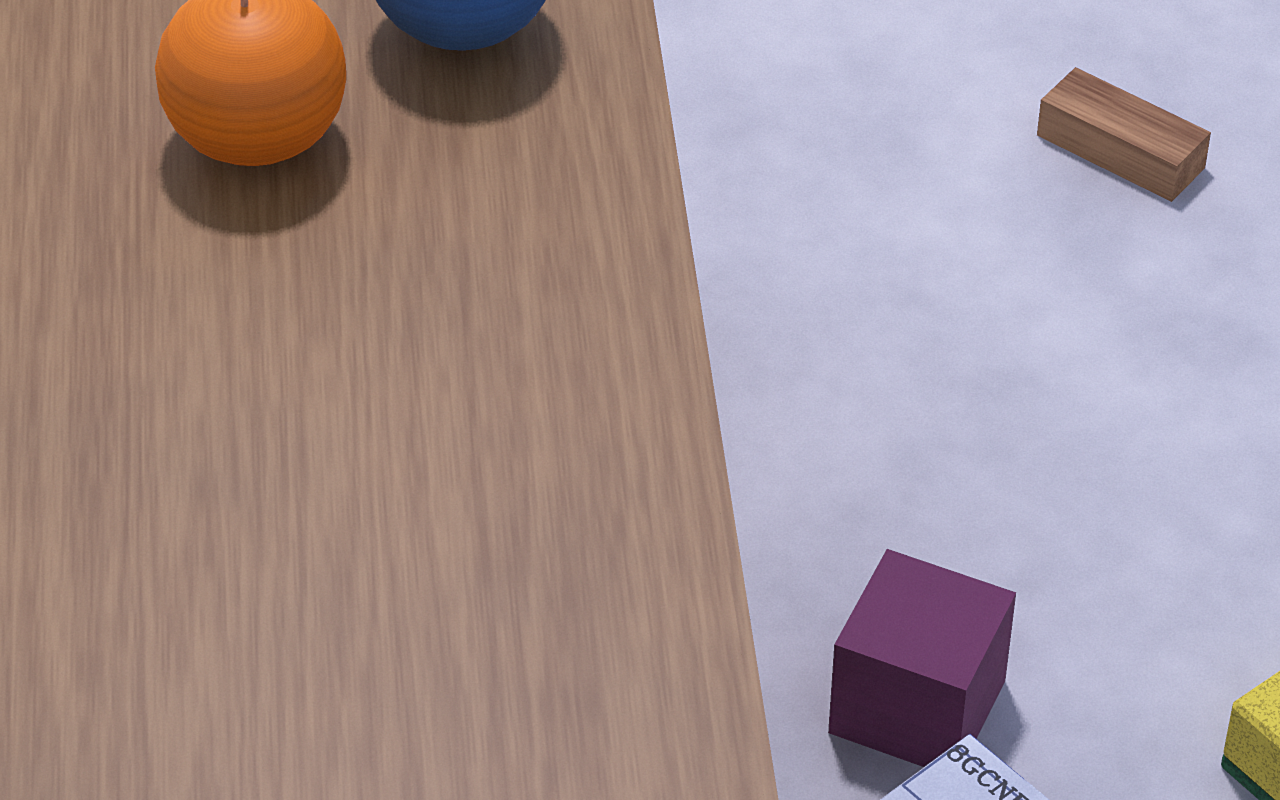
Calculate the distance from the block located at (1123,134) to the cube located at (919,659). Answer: 1.1 feet.
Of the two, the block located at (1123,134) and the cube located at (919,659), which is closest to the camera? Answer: The cube.
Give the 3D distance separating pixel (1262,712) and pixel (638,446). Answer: 0.9 feet.
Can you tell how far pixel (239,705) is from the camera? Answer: 3.4 feet.
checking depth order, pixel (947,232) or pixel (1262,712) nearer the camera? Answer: Pixel (1262,712).
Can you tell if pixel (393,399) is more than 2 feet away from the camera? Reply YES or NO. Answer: YES.
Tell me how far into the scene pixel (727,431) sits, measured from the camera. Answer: 4.5 feet.
